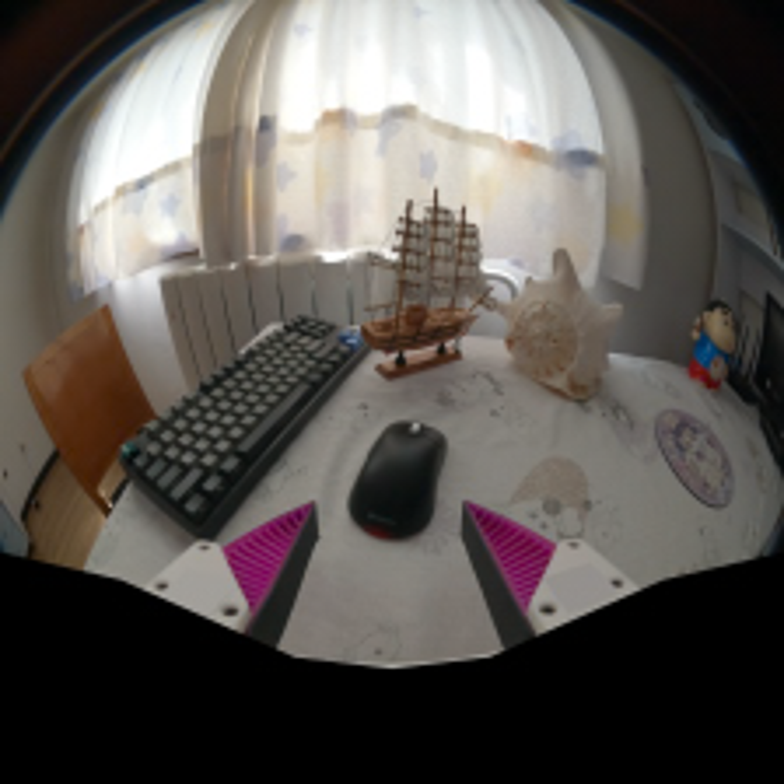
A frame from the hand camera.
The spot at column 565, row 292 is 12.8 cm above the tabletop.
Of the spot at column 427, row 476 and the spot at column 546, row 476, the spot at column 546, row 476 is lower.
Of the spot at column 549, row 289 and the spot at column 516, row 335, the spot at column 516, row 335 is lower.
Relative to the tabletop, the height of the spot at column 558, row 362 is 3.8 cm.
